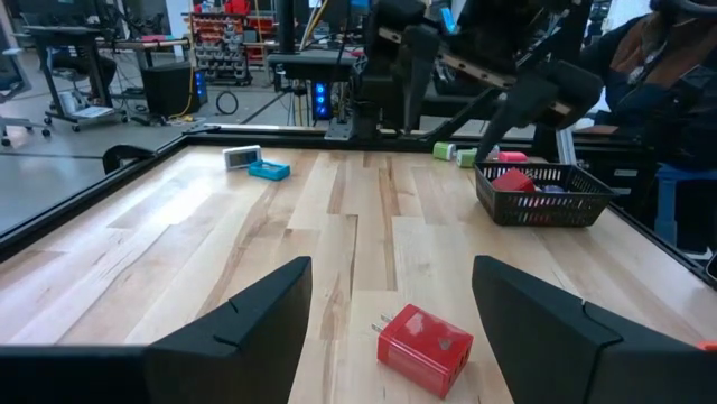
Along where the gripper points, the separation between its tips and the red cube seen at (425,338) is 4.4in.
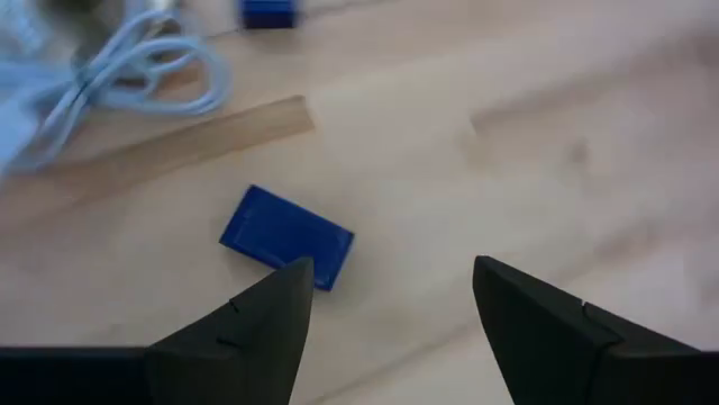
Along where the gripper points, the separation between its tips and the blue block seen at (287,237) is 2.7in.
